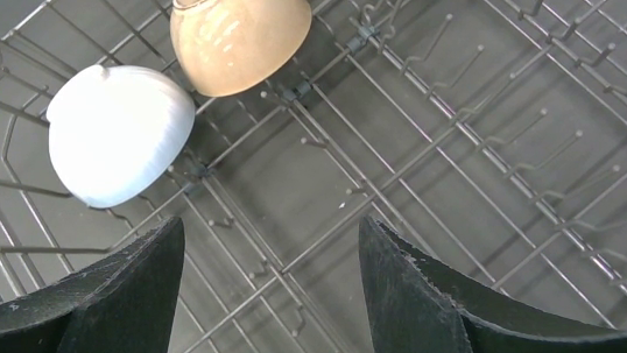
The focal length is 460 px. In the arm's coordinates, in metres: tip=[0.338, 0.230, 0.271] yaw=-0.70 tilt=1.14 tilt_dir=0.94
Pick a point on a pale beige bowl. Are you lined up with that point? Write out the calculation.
Pale beige bowl: pixel (241, 18)
Going straight down, the gripper lands at: (314, 265)
Offset right in the picture ≈ -0.041 m
Offset up in the picture ≈ 0.162 m
Picture right, in the arm's axes = (cos(yaw), sin(yaw)) = (cos(-0.70), sin(-0.70)) = (0.765, -0.644)
Picture up, in the arm's axes = (-sin(yaw), cos(yaw)) = (0.644, 0.765)
Move = offset right × picture right + offset up × picture up = -0.041 × (0.765, -0.644) + 0.162 × (0.644, 0.765) = (0.073, 0.150) m
Target = tip + move = (0.338, 0.230) + (0.073, 0.150) = (0.411, 0.380) m
Distance to move = √(0.073² + 0.150²) = 0.167 m
Lined up (within 0.02 m)? 0.167 ≥ 0.02, so no
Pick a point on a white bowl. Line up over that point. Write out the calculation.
White bowl: pixel (122, 120)
Going straight down, the gripper lands at: (314, 265)
Offset right in the picture ≈ -0.124 m
Offset up in the picture ≈ 0.091 m
Picture right, in the arm's axes = (cos(yaw), sin(yaw)) = (cos(-0.70), sin(-0.70)) = (0.765, -0.644)
Picture up, in the arm's axes = (-sin(yaw), cos(yaw)) = (0.644, 0.765)
Move = offset right × picture right + offset up × picture up = -0.124 × (0.765, -0.644) + 0.091 × (0.644, 0.765) = (-0.036, 0.149) m
Target = tip + move = (0.338, 0.230) + (-0.036, 0.149) = (0.302, 0.379) m
Distance to move = √((-0.036)² + 0.149²) = 0.153 m
Lined up before moving (within 0.02 m)? 0.153 ≥ 0.02, so no
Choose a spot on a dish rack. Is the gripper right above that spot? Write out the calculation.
Dish rack: pixel (464, 96)
Going straight down, the gripper lands at: (314, 265)
Offset right in the picture ≈ 0.134 m
Offset up in the picture ≈ 0.144 m
Picture right, in the arm's axes = (cos(yaw), sin(yaw)) = (cos(-0.70), sin(-0.70)) = (0.765, -0.644)
Picture up, in the arm's axes = (-sin(yaw), cos(yaw)) = (0.644, 0.765)
Move = offset right × picture right + offset up × picture up = 0.134 × (0.765, -0.644) + 0.144 × (0.644, 0.765) = (0.195, 0.024) m
Target = tip + move = (0.338, 0.230) + (0.195, 0.024) = (0.533, 0.254) m
Distance to move = √(0.195² + 0.024²) = 0.196 m
Lined up (within 0.02 m)? 0.196 ≥ 0.02, so no
